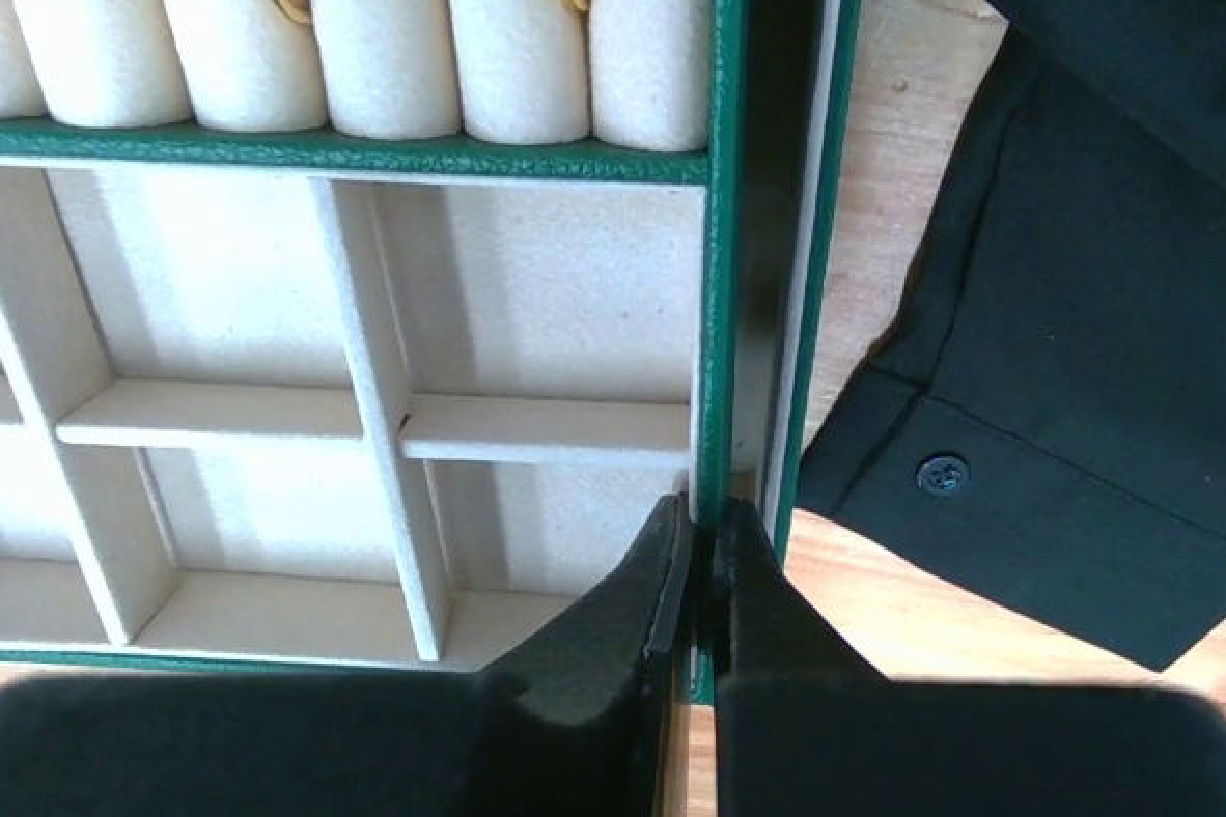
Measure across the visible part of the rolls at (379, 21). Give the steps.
Actual size ~ 1.7 cm
Opposite edges: (317, 30), (446, 12)
Apparent size = sqrt((446 - 317)**2 + (30 - 12)**2) = 130 px
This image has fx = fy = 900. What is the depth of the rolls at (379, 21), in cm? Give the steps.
Depth = focal length * actual size / apparent size = 900 * 1.7 / 130 = 11.8 cm
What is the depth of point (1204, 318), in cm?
19.6
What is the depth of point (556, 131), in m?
0.116
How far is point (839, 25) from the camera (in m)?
0.136
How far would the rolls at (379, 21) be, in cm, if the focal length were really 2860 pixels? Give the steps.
Depth = focal length * actual size / apparent size = 2860 * 1.7 / 130 = 37.4 cm
